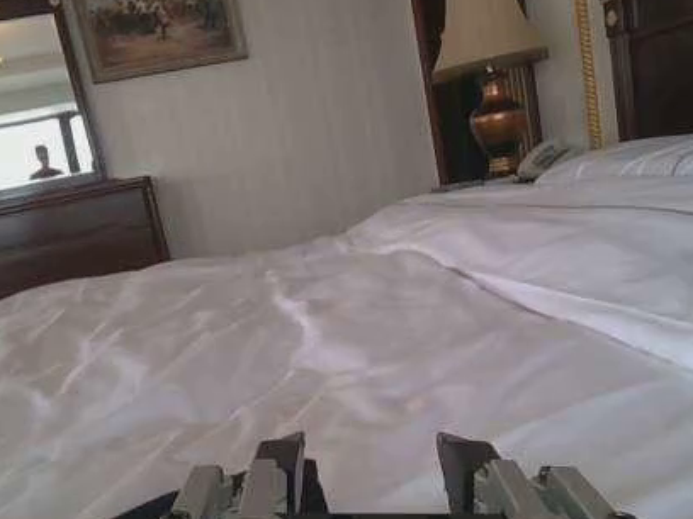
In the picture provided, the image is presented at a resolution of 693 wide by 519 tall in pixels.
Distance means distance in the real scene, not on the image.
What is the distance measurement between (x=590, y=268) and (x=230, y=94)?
10.430ft

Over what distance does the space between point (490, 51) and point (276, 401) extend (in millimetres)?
2067

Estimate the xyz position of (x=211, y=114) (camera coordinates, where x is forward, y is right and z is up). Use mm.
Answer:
(3576, -714, 763)

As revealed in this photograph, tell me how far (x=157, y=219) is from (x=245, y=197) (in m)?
0.665

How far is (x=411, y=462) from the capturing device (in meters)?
0.419

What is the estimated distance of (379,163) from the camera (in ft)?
12.480

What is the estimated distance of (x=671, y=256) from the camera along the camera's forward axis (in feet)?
1.985

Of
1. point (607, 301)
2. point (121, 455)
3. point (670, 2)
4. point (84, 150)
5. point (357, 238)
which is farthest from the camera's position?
point (84, 150)

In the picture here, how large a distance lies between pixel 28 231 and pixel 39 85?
0.825 meters

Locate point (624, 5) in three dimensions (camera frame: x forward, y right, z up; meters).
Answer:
(2.025, 0.824, 0.752)

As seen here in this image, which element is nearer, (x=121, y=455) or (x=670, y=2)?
(x=121, y=455)

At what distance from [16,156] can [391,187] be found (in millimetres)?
1968

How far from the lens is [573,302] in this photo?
0.613m

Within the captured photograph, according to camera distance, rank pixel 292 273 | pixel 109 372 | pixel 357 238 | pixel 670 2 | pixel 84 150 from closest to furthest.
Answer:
pixel 109 372, pixel 292 273, pixel 357 238, pixel 670 2, pixel 84 150

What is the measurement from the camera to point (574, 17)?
2.341 metres

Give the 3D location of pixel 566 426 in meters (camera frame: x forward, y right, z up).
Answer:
(0.412, 0.138, -0.105)

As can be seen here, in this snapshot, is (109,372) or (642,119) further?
(642,119)

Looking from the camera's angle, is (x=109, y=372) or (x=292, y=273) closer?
(x=109, y=372)

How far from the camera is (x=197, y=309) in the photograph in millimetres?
1038

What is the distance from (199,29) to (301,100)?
63.2 cm

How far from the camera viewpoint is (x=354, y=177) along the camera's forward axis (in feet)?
12.403

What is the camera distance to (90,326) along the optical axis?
1034 mm

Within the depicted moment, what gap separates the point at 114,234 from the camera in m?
3.053
